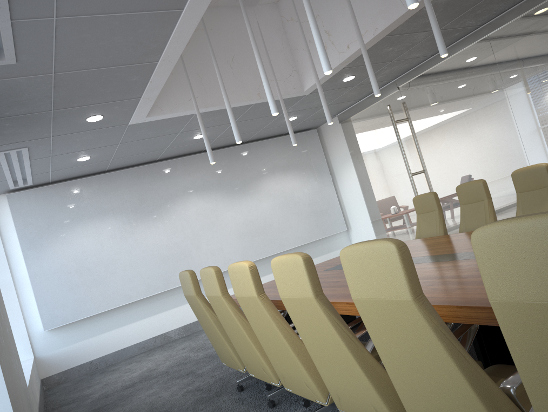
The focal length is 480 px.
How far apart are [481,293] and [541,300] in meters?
1.33

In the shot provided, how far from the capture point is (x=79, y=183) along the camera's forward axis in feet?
29.1

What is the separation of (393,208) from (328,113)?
4.18 m

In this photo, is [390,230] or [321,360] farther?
[390,230]

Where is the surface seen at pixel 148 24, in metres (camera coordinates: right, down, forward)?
(-1.05, -1.52, 4.02)

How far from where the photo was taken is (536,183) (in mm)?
5065

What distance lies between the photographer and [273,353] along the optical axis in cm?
370

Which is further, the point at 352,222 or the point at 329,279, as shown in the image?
the point at 352,222

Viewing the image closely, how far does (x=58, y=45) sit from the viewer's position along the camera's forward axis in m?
3.92

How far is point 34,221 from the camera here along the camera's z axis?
845cm

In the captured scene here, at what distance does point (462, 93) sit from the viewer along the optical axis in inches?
303

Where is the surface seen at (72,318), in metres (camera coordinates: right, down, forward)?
(-3.56, 1.98, 8.46)

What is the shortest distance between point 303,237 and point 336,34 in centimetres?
506

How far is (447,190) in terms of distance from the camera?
8.45m

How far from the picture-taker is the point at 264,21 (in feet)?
24.9

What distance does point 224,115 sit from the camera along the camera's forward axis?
7.69 m

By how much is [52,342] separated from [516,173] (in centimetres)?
781

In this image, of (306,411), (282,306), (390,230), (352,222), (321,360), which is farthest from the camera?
(352,222)

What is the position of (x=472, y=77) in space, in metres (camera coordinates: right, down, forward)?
(3.09, -2.00, 7.46)

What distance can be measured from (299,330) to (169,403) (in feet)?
10.1

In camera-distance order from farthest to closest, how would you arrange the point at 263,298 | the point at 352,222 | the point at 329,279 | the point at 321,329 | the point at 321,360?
the point at 352,222
the point at 329,279
the point at 263,298
the point at 321,360
the point at 321,329

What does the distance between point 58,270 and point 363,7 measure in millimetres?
6613

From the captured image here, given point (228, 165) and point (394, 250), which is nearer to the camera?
point (394, 250)
